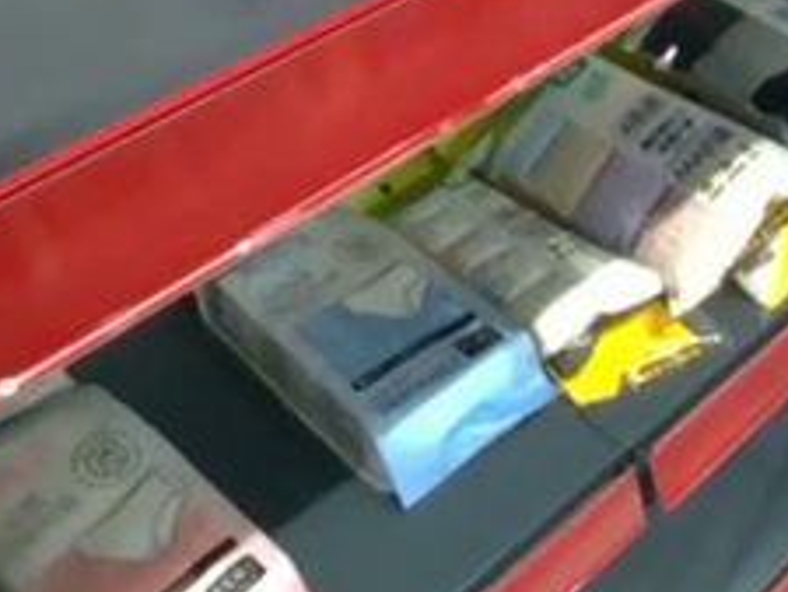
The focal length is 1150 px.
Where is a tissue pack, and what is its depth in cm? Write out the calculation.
Position in the image: (376, 345)
Opposite edges: (303, 419), (447, 275)
Size in pixels = √((447 - 303)² + (419 - 275)²) = 204 px
Actual size ≈ 12.6 cm
Depth = focal length · actual size / size in pixels = 1150 · 12.6 / 204 = 71.0 cm
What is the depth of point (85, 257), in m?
0.24
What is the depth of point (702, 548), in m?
1.04
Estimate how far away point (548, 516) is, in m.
0.65
